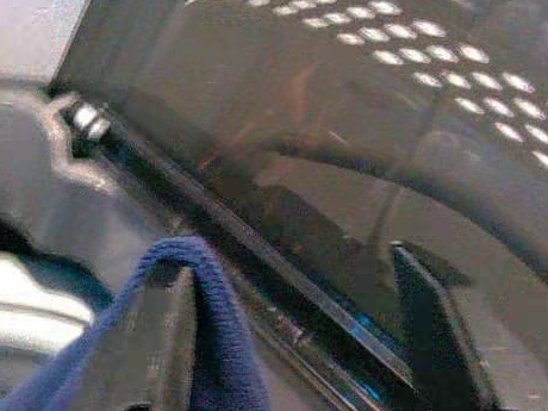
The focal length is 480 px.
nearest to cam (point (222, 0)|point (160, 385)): Point (160, 385)
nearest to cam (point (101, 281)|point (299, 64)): Point (299, 64)
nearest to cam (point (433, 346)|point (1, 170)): Point (433, 346)
